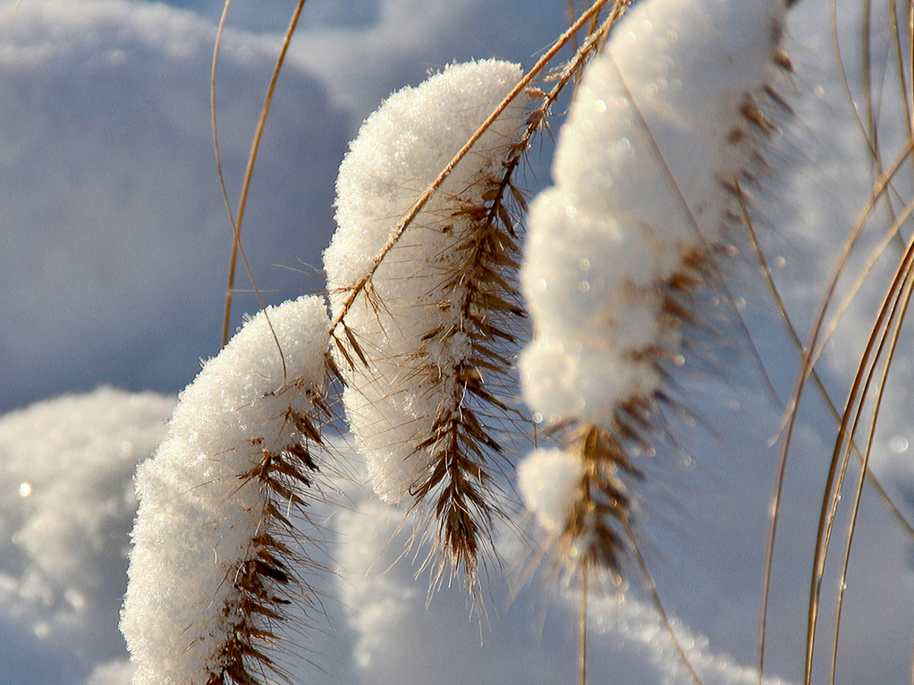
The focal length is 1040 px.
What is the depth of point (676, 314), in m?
0.13
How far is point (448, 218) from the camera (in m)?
0.18
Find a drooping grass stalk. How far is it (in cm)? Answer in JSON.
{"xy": [224, 549], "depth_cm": 18.8}
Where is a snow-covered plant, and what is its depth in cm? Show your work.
Position in the image: (433, 299)
Edge pixels: (433, 555), (446, 69)
Span in the image = sqrt((446 - 433)^2 + (555 - 69)^2) = 486 px
True span ≈ 8.9 cm
Depth = focal length * true span / span in the image = 1040 * 8.9 / 486 = 19.0 cm
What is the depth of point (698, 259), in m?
0.13
